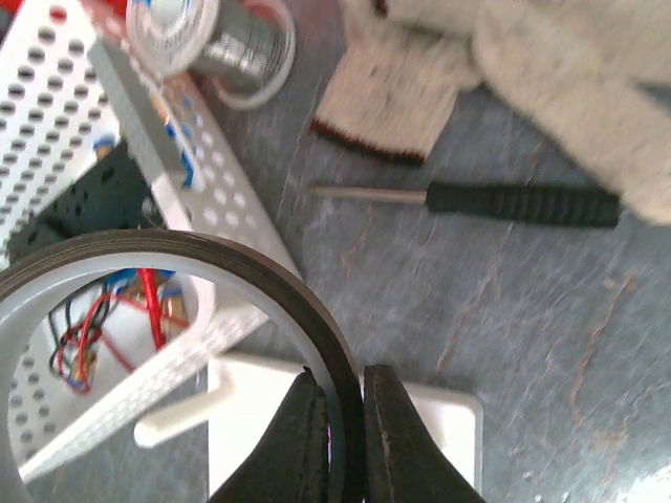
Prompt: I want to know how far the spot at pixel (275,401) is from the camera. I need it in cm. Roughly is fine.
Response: 23 cm

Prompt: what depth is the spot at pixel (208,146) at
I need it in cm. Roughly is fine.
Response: 22 cm

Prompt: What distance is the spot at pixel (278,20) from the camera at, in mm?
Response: 229 mm

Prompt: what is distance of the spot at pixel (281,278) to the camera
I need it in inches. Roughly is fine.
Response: 3 in

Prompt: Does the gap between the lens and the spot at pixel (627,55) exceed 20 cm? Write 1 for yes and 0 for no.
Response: 0

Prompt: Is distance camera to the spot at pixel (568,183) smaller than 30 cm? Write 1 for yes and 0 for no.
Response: 1

